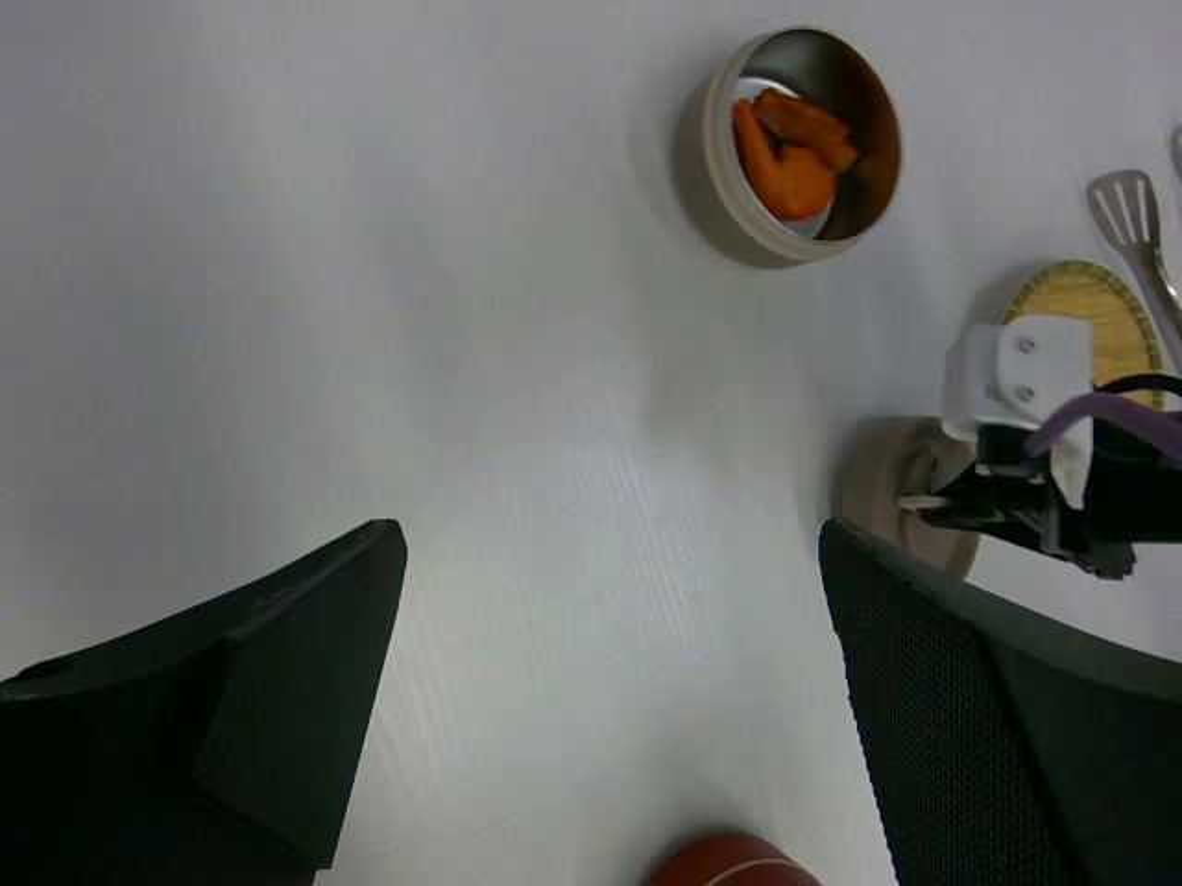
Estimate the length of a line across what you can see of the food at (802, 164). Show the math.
True size: about 6.7 cm
Opposite edges: (771, 89), (821, 208)
Size in the image = sqrt((821 - 771)^2 + (208 - 89)^2) = 129 px
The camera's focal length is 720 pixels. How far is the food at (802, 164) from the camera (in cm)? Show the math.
Distance = focal length * true size / size in the image = 720 * 6.7 / 129 = 37.4 cm
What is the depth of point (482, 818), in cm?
35.0
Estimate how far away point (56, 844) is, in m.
0.062
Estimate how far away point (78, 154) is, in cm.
28.3
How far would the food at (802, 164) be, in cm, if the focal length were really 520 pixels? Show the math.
Distance = focal length * true size / size in the image = 520 * 6.7 / 129 = 27.0 cm
